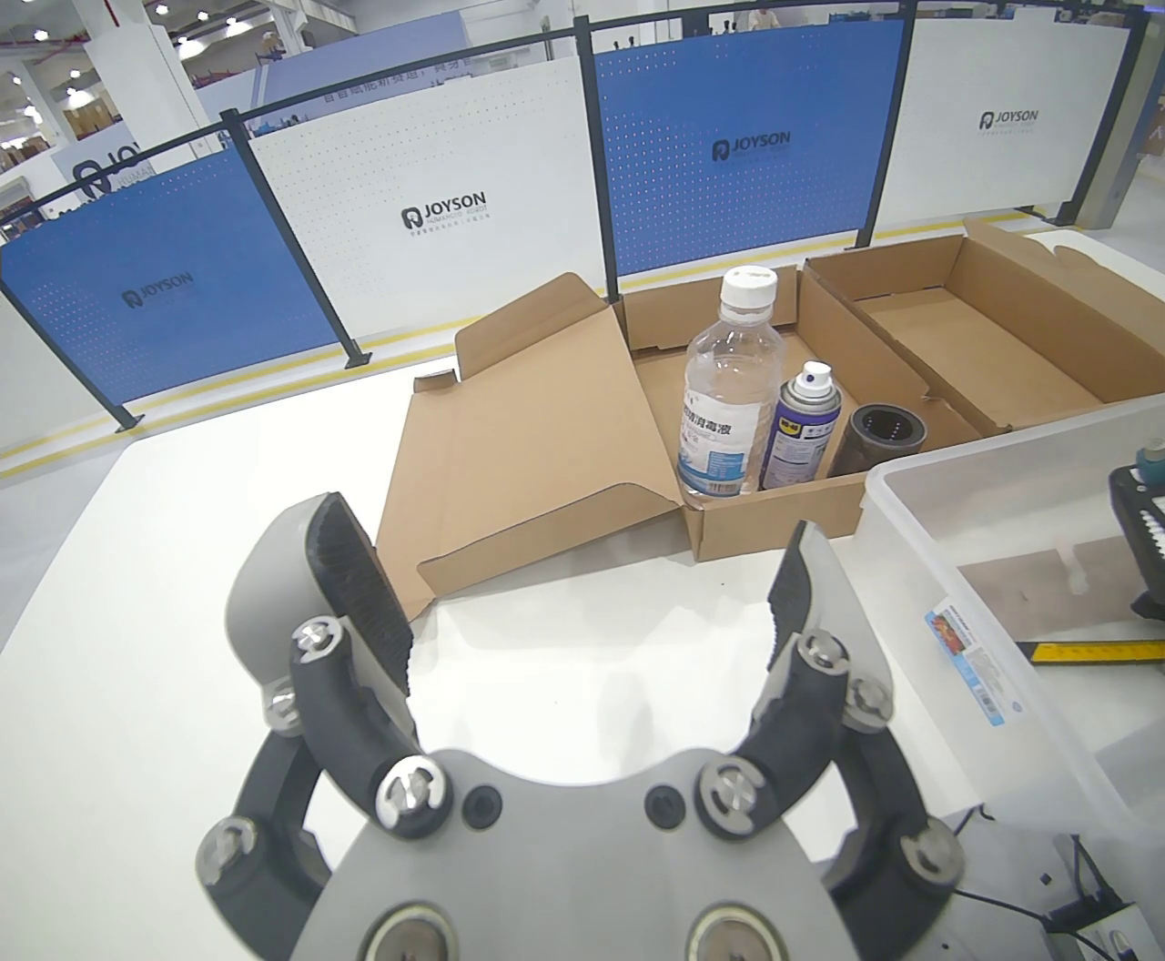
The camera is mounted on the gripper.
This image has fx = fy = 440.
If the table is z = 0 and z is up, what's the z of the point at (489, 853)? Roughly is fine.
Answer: 0.23 metres.
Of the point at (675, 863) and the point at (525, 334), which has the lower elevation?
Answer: The point at (525, 334).
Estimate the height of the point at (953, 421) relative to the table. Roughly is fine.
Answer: 0.06 metres.
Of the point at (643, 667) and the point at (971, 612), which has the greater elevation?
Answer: The point at (971, 612).
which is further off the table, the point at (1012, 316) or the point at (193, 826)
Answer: The point at (1012, 316).
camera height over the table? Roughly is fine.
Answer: 0.30 metres.
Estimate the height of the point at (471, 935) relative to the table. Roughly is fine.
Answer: 0.23 metres.
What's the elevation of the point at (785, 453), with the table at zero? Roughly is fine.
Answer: 0.05 metres.
